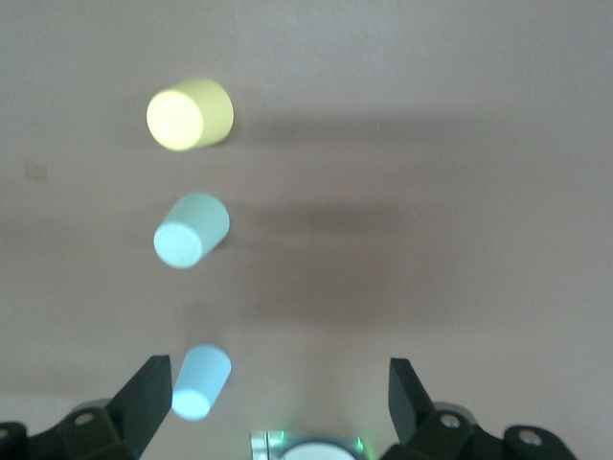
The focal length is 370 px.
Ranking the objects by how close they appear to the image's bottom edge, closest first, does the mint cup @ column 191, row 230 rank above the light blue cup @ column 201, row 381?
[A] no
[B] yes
A

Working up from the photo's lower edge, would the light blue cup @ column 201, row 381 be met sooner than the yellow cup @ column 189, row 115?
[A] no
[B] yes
B

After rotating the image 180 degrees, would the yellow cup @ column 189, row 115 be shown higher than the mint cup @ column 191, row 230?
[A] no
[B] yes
A

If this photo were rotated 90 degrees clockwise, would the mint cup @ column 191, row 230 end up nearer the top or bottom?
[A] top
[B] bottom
A

